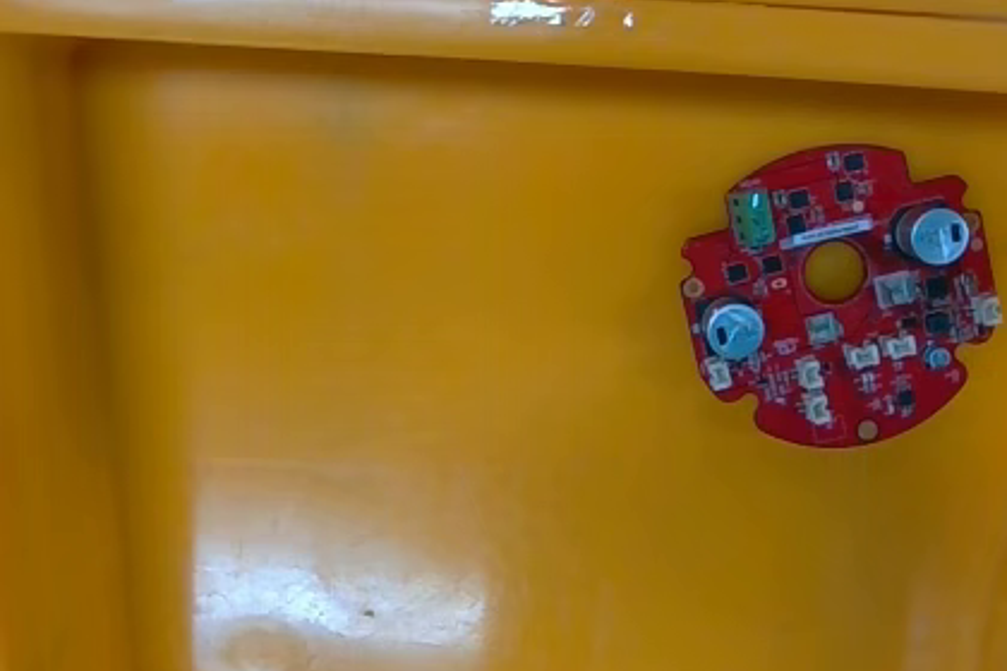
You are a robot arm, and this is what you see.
Input: Would a 50 millimetres slot accommodate the spare round red board widthwise?
(A) Yes (B) No
Output: B
Input: What distance is the spare round red board from the camera at?
(A) 179 millimetres (B) 284 millimetres
Output: B
